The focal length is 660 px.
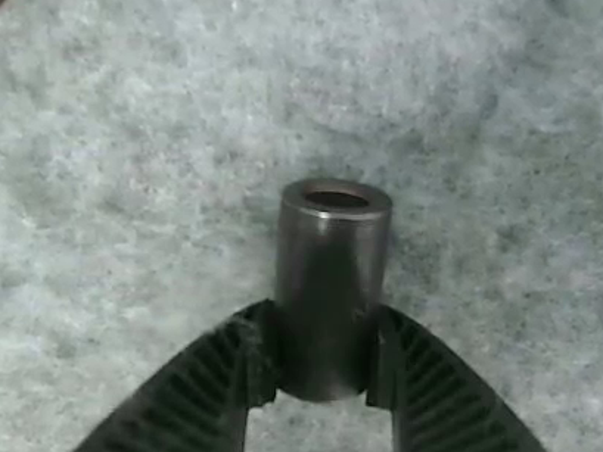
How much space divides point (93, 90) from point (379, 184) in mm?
54

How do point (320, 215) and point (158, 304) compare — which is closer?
point (320, 215)

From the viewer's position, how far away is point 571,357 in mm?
127

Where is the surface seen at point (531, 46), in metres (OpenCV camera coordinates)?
(0.041, -0.032, 0.114)

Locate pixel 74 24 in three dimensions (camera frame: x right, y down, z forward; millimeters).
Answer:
(-39, -35, 120)

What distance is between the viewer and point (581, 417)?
12.9 cm

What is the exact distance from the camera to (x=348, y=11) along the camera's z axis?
0.116 metres

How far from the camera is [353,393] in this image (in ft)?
0.387

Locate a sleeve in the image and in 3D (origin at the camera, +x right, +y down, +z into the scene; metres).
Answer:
(333, 264), at (0.005, 0.006, 0.107)

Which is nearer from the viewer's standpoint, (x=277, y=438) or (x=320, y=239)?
(x=320, y=239)

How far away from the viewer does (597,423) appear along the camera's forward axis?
0.425ft

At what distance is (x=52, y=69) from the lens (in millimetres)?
122

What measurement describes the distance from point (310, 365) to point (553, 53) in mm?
70

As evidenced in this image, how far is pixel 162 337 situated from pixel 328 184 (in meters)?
0.044

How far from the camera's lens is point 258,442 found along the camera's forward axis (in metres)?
0.135

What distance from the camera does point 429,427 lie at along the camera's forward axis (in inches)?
3.75

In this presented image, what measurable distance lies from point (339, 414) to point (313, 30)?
2.91 inches

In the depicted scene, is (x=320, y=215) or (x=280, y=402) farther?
(x=280, y=402)
